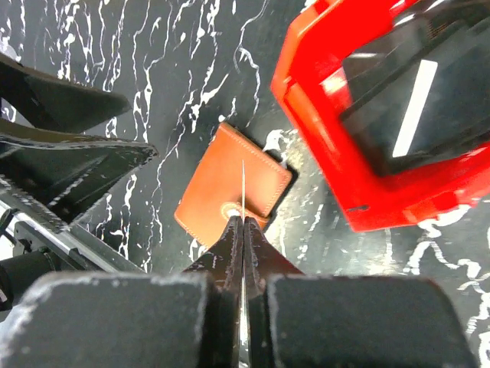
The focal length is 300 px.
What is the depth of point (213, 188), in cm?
27.3
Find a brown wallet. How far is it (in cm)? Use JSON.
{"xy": [218, 192], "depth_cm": 27.1}
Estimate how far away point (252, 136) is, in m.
0.264
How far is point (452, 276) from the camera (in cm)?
20.3
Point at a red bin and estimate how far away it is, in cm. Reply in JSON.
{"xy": [321, 130], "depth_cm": 19.0}
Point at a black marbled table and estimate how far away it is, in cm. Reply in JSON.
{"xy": [153, 61], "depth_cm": 30.8}
